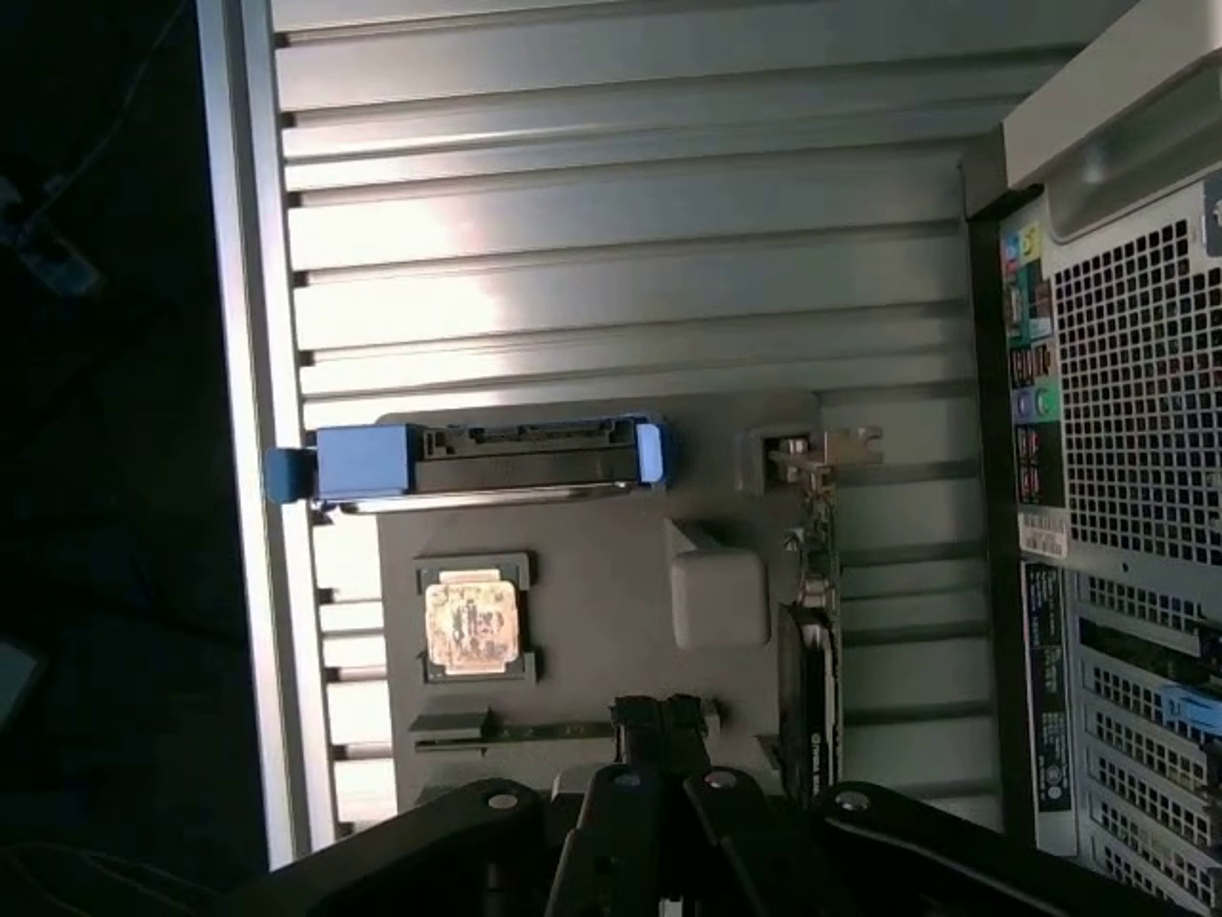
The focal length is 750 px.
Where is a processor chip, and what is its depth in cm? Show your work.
Location: (468, 606)
Opposite edges: (470, 571), (474, 672)
Span in the image = sqrt((474 - 470)**2 + (672 - 571)**2) = 101 px
Real span ~ 4.8 cm
Distance from the camera = focal length * real span / span in the image = 750 * 4.8 / 101 = 35.6 cm
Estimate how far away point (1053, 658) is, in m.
0.349
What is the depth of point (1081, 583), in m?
0.337
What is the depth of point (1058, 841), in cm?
35.2
